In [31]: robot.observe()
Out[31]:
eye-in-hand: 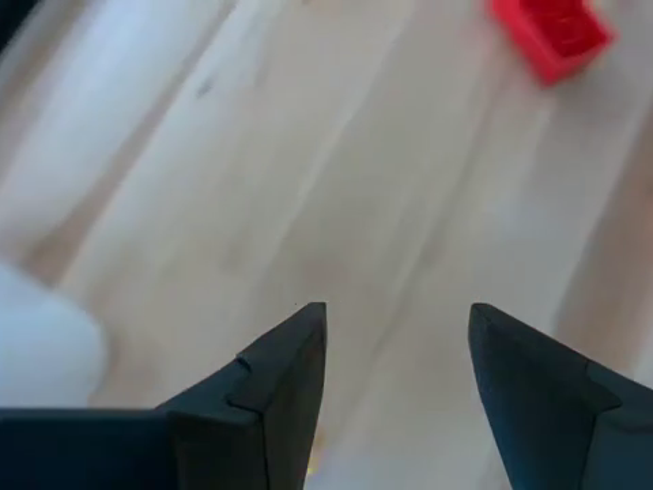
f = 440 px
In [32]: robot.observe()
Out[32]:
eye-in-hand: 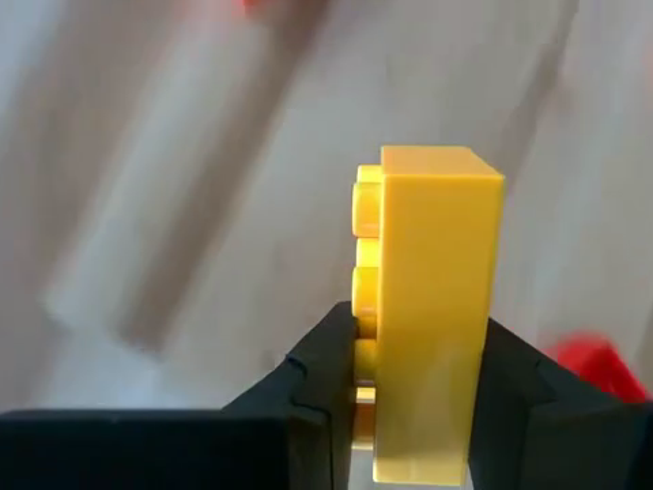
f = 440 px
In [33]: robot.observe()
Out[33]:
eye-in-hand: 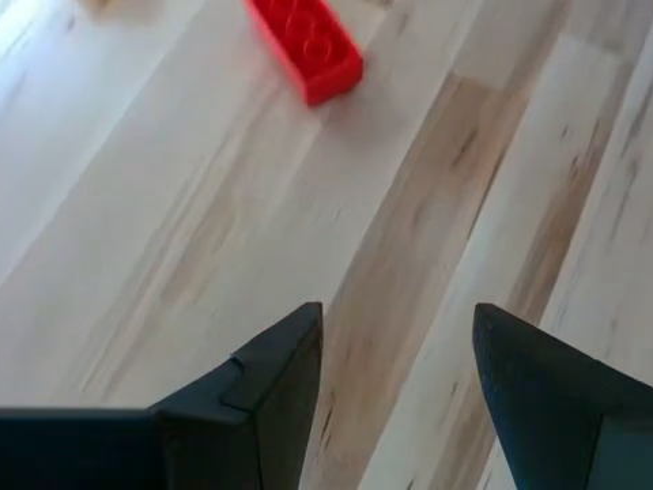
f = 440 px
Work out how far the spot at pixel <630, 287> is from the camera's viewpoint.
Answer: 0.189 m
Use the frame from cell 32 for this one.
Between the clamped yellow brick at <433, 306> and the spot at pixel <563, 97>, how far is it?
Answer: 0.159 m
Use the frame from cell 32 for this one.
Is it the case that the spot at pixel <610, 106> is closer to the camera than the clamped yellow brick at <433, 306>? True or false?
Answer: false
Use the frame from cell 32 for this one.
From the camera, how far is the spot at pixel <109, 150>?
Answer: 0.167 m
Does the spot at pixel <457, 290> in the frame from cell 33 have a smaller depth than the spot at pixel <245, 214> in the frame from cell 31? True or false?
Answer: true
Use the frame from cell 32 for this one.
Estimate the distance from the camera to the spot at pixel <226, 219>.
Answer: 0.170 m
